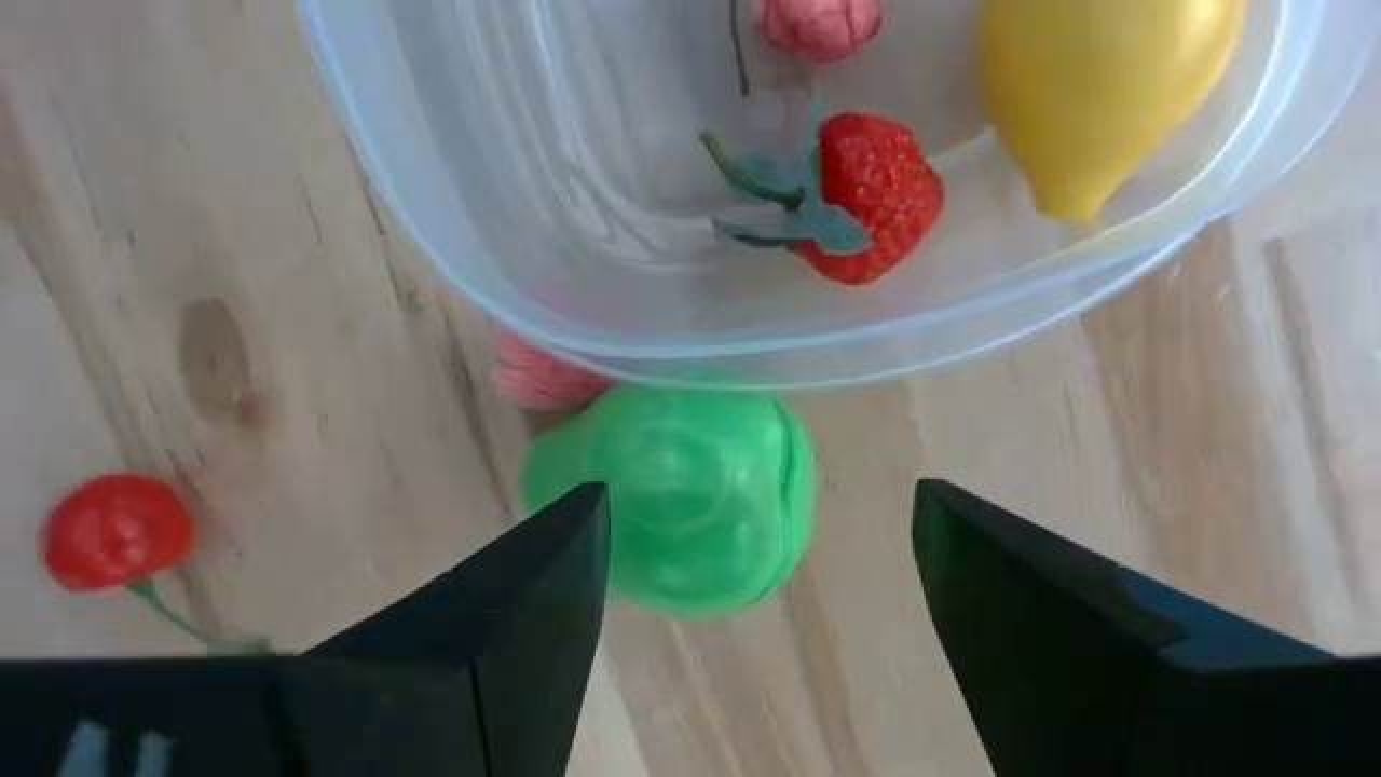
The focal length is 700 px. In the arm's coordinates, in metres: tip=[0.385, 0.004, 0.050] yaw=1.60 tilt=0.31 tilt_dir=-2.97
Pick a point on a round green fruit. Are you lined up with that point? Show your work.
Round green fruit: at (674, 495)
Going straight down, the gripper lands at: (770, 498)
Error right in the picture ≈ -0.016 m
Error up in the picture ≈ 0.000 m
Picture right, in the arm's axes = (cos(yaw), sin(yaw)) = (cos(1.60), sin(1.60)) = (-0.029, 1.000)
Picture up, in the arm's axes = (-sin(yaw), cos(yaw)) = (-1.000, -0.029)
Move = error right × picture right + error up × picture up = -0.016 × (-0.029, 1.000) + 0.000 × (-1.000, -0.029) = (0.000, -0.016) m
New position = tip + move = (0.385, 0.004) + (0.000, -0.016) = (0.385, -0.012) m
Length of the move = √(0.000² + (-0.016)²) = 0.016 m
Lined up (within 0.02 m)? 0.016 < 0.02, so yes
